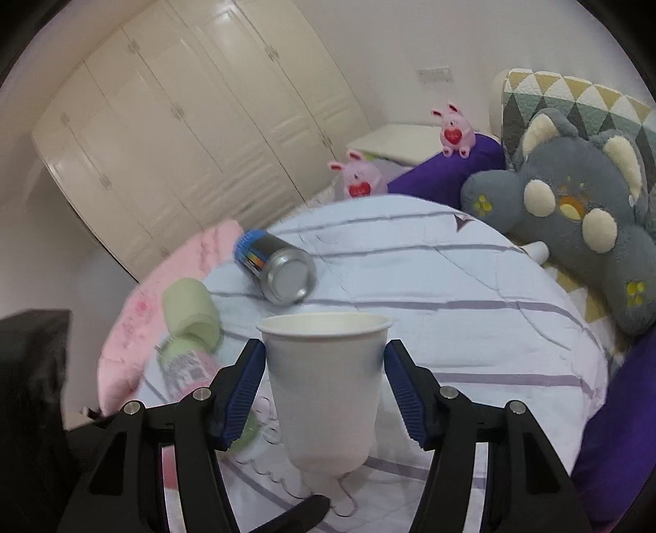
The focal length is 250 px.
**Question:** Let me know the depth of the white paper cup at (324, 386).
A: 10.4 centimetres B: 21.4 centimetres C: 5.0 centimetres
**Answer:** A

**Question:** Let me know the depth of the point at (219, 127).
A: 272.7 centimetres B: 146.4 centimetres C: 42.2 centimetres D: 78.6 centimetres
**Answer:** B

**Question:** Let me know the depth of the point at (360, 458).
A: 25.7 centimetres B: 5.5 centimetres C: 55.6 centimetres D: 11.9 centimetres
**Answer:** D

**Question:** Let me know the depth of the point at (414, 454).
A: 12.2 centimetres B: 17.5 centimetres
**Answer:** A

**Question:** Let me know the depth of the point at (133, 307).
A: 110.2 centimetres B: 63.6 centimetres
**Answer:** A

**Question:** Let me know the depth of the point at (211, 129).
A: 51.5 centimetres B: 145.2 centimetres C: 86.5 centimetres
**Answer:** B

**Question:** At what distance from the camera does the point at (243, 78) appear?
A: 131.2 centimetres B: 72.7 centimetres C: 40.3 centimetres D: 22.4 centimetres
**Answer:** A

